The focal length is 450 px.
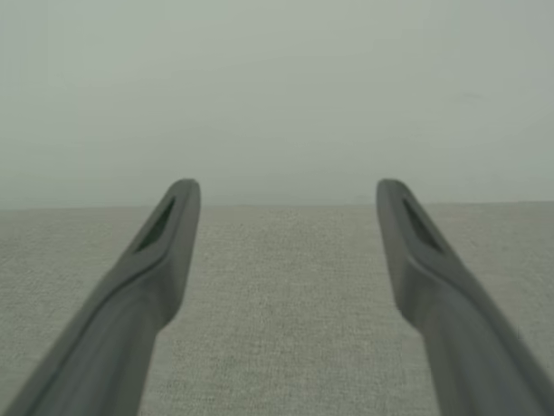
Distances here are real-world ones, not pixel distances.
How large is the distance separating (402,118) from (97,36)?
1.494ft

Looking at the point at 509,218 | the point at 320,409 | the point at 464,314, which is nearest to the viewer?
the point at 464,314

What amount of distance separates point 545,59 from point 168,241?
62.0 centimetres

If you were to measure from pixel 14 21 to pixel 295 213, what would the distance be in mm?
519

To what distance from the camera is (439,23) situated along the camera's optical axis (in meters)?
0.55

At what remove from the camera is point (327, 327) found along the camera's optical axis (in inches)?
12.14

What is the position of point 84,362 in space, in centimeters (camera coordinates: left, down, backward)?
(2.9, 2.3, -6.8)

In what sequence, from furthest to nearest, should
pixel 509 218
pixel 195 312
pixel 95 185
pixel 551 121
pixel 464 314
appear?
pixel 95 185 > pixel 551 121 > pixel 509 218 > pixel 195 312 > pixel 464 314

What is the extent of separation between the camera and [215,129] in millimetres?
661

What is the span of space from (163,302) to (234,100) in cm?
57.7

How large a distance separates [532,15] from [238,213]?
0.44 meters

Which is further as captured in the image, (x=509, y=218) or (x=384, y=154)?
(x=384, y=154)

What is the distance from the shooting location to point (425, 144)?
624 mm

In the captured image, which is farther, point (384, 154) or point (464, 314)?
point (384, 154)

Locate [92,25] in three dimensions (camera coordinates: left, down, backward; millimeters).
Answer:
(267, -263, -615)

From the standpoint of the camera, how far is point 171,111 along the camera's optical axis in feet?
2.16

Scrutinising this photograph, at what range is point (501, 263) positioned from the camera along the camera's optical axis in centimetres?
35.8

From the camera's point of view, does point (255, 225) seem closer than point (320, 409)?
No

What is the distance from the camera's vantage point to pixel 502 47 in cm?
54.7

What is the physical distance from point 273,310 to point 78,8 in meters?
0.54

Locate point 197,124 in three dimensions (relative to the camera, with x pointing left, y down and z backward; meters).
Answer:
(0.121, -0.127, -0.661)

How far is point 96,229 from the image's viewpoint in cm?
47.0

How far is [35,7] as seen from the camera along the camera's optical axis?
0.61 meters
